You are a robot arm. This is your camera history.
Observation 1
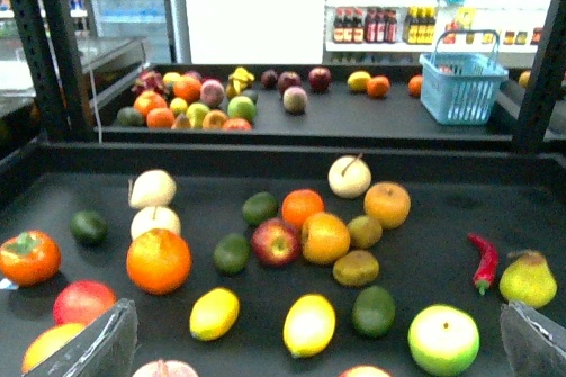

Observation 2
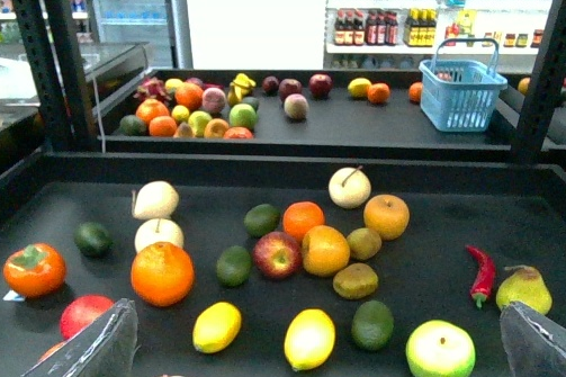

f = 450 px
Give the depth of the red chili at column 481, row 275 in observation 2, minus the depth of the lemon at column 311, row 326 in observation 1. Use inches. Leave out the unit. 7.1
